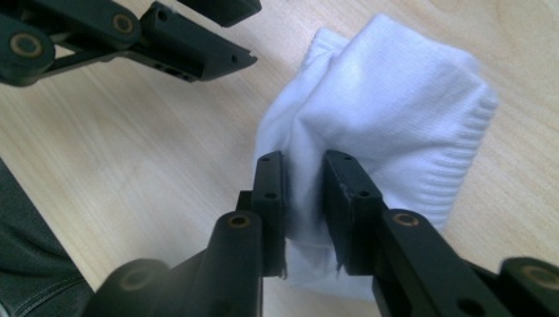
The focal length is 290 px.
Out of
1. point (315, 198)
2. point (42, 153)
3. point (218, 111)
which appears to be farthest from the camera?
point (42, 153)

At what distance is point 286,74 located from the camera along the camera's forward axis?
0.462ft

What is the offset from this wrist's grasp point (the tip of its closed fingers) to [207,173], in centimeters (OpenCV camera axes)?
(-4.6, 0.2, 3.8)

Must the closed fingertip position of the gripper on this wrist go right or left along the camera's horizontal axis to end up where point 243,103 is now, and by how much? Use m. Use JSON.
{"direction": "left", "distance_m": 0.027}

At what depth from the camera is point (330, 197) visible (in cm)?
8.5

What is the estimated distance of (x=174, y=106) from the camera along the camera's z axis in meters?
0.155

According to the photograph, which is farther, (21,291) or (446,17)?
(21,291)

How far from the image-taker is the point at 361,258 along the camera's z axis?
0.075 metres

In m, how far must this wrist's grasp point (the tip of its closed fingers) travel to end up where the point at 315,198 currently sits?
0.022

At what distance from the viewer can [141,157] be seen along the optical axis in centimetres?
16.0

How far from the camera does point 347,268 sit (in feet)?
0.250

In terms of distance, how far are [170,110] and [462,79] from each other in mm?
134

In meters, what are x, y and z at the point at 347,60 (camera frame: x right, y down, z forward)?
(0.019, -0.027, 0.080)

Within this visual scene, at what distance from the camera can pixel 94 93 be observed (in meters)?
0.168

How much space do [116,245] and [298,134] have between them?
137mm

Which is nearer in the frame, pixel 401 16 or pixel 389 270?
pixel 389 270

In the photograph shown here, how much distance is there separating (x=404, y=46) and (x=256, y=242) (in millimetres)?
62

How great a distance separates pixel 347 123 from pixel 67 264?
0.331 metres

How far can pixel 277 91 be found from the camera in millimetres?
142

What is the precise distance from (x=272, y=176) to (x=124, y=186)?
0.119m

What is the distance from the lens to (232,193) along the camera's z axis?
0.147 meters

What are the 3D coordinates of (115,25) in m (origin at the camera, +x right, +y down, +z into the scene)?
(-0.042, -0.034, 0.073)

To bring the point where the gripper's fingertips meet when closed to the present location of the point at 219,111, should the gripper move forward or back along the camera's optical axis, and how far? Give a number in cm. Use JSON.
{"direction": "forward", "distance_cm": 3.7}

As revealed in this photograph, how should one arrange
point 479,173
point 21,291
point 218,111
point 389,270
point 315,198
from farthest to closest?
point 21,291 > point 218,111 > point 479,173 > point 315,198 > point 389,270

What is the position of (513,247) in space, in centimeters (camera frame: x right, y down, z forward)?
(9.8, 3.7, 11.8)

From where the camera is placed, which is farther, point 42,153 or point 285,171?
point 42,153

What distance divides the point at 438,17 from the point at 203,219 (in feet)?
0.481
